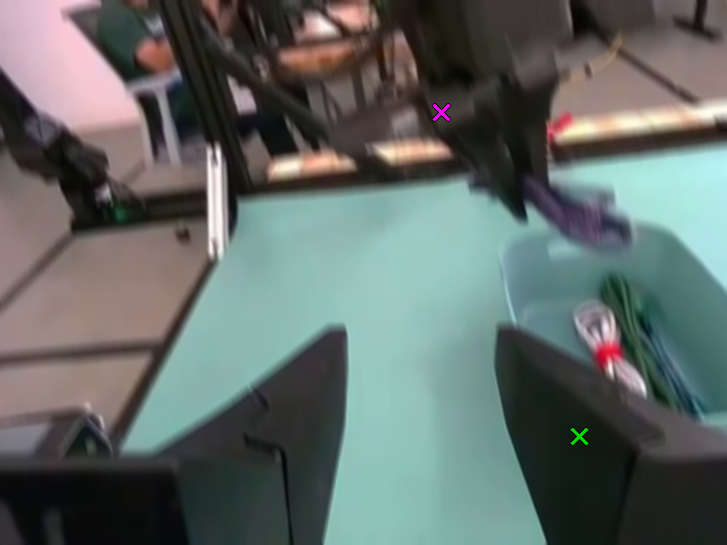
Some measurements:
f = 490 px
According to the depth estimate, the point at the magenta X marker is 244 millimeters from the camera.
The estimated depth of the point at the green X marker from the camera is 71 millimeters.
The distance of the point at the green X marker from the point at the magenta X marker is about 202 millimeters.
